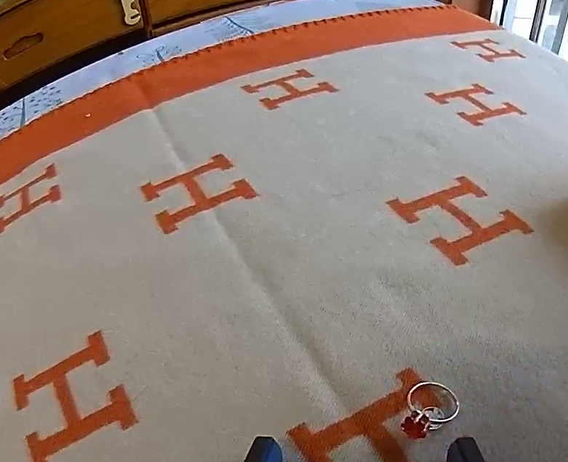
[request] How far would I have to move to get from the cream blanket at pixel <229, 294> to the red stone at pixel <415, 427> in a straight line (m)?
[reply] 0.083 metres
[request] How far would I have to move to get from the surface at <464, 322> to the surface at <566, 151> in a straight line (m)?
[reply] 0.143 metres
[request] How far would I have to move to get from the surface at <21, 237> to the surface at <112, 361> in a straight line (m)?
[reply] 0.110 metres
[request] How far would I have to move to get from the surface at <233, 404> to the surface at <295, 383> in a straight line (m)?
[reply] 0.021 metres
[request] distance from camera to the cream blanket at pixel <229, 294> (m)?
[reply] 0.163 metres
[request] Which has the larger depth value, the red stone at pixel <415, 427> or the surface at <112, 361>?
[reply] the surface at <112, 361>
